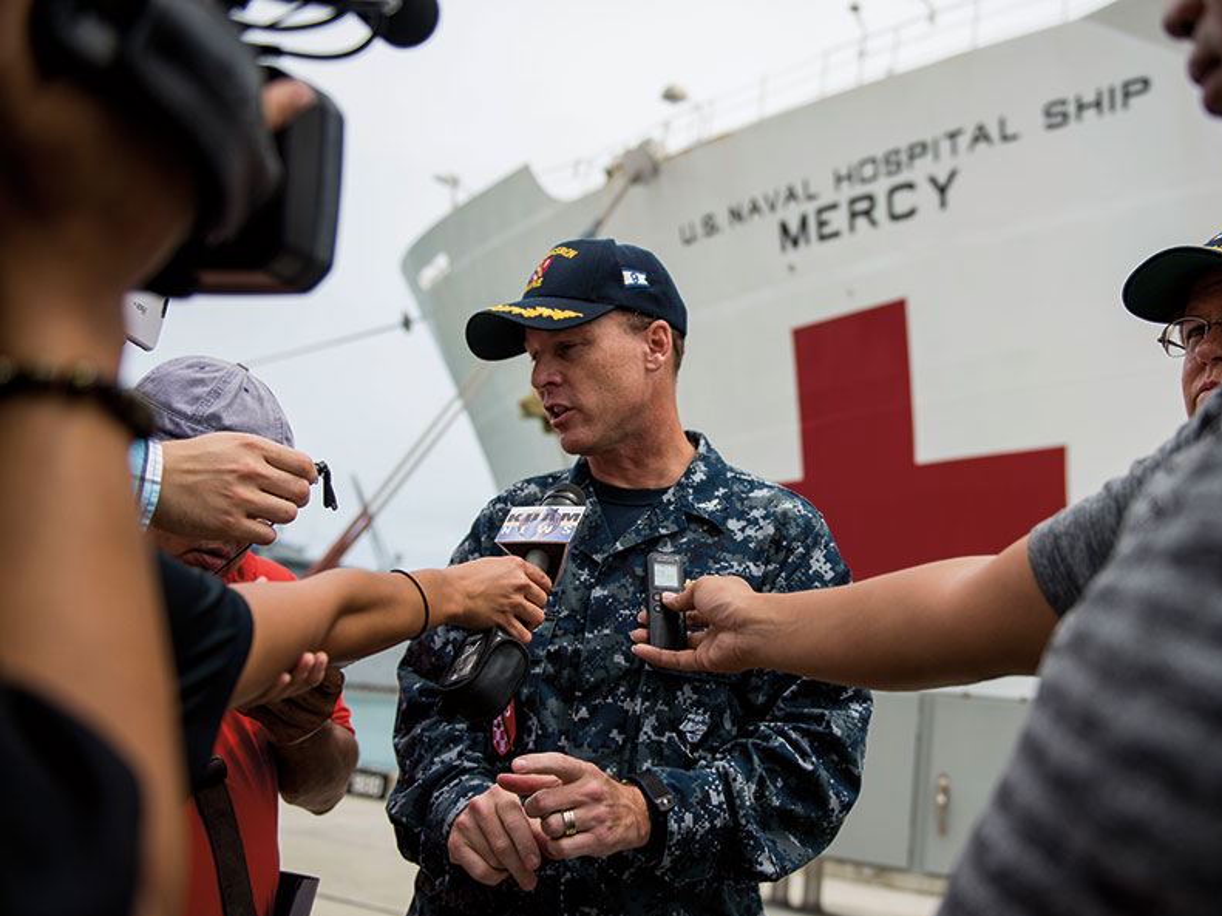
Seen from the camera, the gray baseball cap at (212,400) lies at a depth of 1.34 metres.
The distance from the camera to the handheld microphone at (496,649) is 1.17 metres.
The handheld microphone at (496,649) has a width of 0.05 metres.
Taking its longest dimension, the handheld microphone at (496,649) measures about 0.23 metres.
